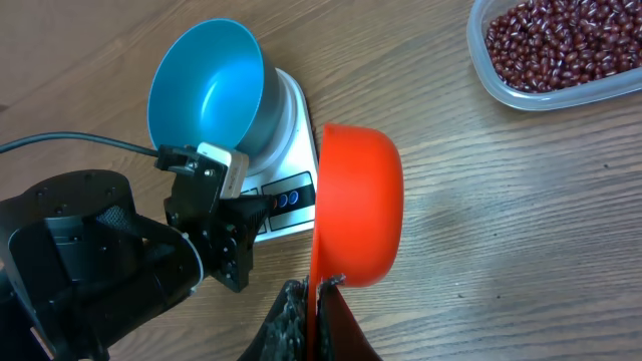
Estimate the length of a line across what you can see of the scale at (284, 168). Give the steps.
True span ≈ 19.6 cm
Edges: (275, 237), (287, 74)
Span in the image = √((287 - 275)² + (237 - 74)²) = 163 px
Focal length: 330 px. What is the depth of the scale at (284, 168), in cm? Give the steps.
Depth = focal length · true span / span in the image = 330 · 19.6 / 163 = 39.7 cm
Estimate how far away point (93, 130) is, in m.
0.607
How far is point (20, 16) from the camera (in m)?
0.555
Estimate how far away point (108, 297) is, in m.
0.218
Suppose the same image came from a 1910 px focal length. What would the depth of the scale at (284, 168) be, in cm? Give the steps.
Depth = focal length · true span / span in the image = 1910 · 19.6 / 163 = 229.7 cm
